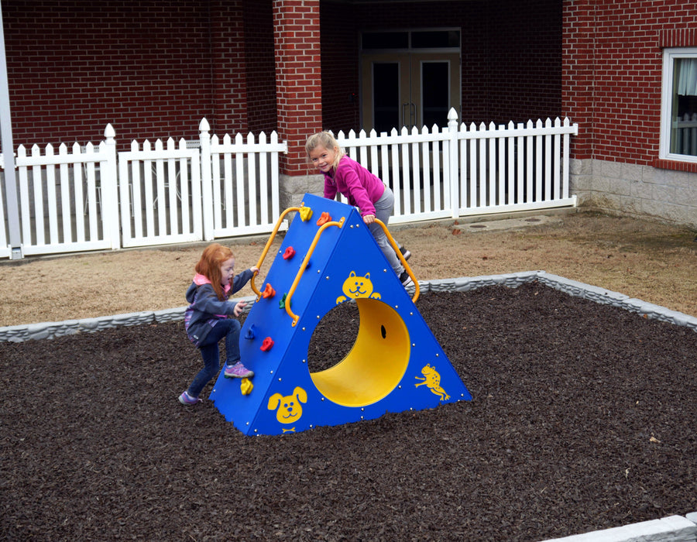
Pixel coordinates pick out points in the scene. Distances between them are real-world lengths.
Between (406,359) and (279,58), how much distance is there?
661 cm

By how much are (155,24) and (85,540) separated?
11566mm

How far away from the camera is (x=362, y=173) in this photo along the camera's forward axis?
6492mm

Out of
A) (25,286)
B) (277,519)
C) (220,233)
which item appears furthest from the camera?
(220,233)

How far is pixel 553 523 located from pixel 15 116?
1174 centimetres

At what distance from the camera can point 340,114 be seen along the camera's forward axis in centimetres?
1741

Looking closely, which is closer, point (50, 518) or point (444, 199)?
point (50, 518)

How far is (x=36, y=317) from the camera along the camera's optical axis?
7.38m

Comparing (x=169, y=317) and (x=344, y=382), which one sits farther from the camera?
(x=169, y=317)

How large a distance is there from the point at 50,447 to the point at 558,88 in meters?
12.3

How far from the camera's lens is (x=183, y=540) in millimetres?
3793

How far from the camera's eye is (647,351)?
6.17 meters

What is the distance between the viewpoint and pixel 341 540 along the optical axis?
3.77 meters

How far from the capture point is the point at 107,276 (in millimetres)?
8859

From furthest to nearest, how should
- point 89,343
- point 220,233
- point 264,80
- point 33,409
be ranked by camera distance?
point 264,80, point 220,233, point 89,343, point 33,409

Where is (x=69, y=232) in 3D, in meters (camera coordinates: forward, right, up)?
(9.90, -3.16, 0.43)

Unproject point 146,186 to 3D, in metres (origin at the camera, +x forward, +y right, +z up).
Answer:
(10.11, -2.33, 0.97)

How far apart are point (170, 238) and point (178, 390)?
16.8 feet

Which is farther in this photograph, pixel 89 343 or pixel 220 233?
pixel 220 233

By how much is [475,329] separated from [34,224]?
7.87 meters

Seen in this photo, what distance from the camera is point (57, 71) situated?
44.3 feet

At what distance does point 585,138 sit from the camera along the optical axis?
12375 mm

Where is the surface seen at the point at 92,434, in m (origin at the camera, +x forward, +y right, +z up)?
(4.95, -1.45, -0.93)
